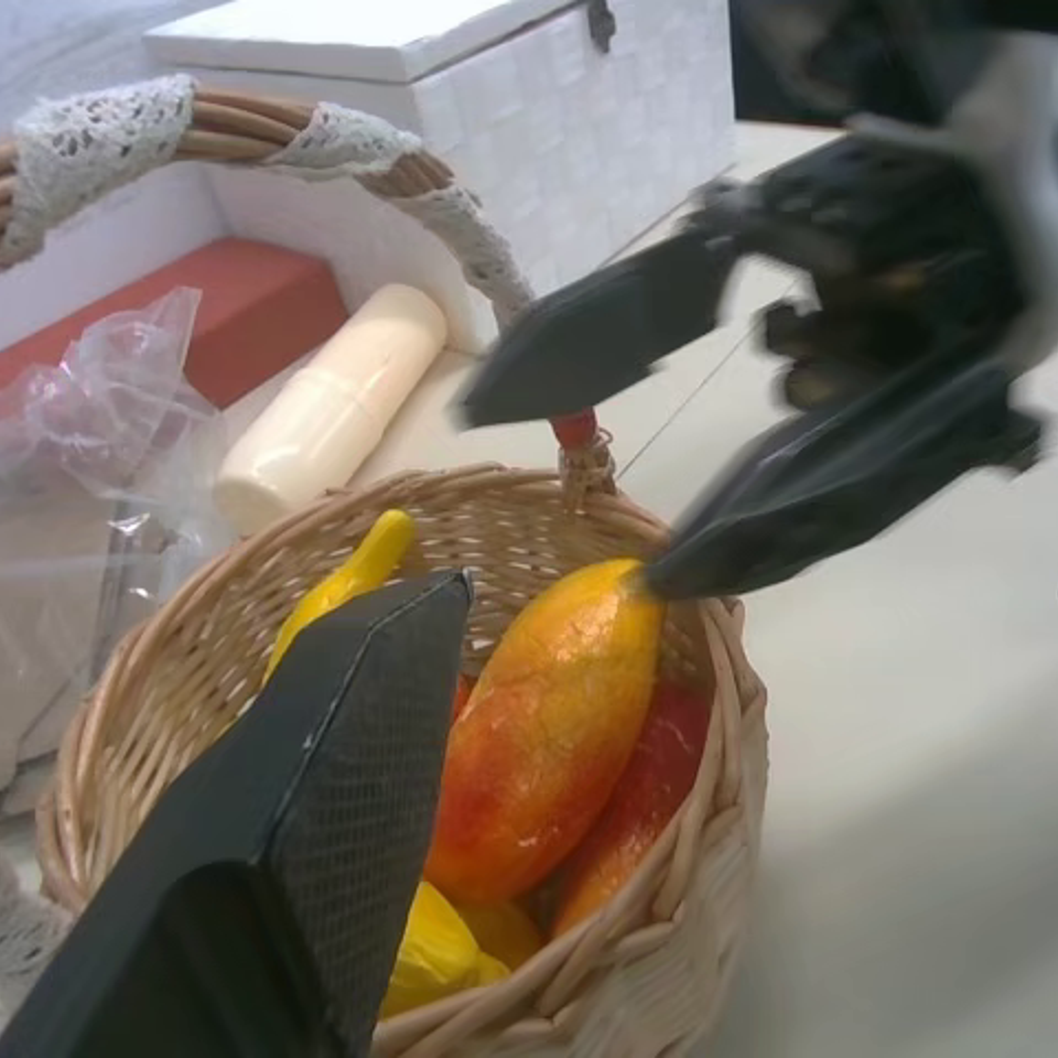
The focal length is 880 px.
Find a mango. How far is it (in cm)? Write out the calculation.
Position in the image: (545, 737)
Endpoints: (474, 692), (620, 770)
Size in pixels = √((620 - 474)² + (770 - 692)²) = 166 px
True size ≈ 4.8 cm
Depth = focal length × true size / size in pixels = 880 × 4.8 / 166 = 25.4 cm
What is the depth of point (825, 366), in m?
0.181
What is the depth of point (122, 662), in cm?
25.1
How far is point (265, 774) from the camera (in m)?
0.061
